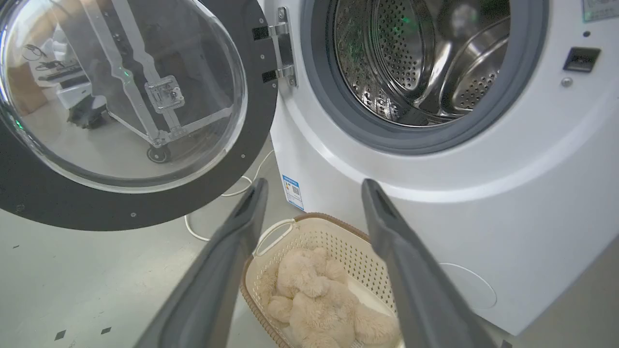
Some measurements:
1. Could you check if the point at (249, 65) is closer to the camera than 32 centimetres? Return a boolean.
False
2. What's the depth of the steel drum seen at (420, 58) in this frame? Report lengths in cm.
Maybe 63.8 centimetres.
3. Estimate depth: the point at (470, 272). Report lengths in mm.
399 millimetres from the camera.
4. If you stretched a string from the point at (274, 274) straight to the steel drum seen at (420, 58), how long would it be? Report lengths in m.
Around 0.663 metres.
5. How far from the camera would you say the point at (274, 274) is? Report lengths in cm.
Around 49.9 centimetres.
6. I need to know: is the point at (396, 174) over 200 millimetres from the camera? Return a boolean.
True
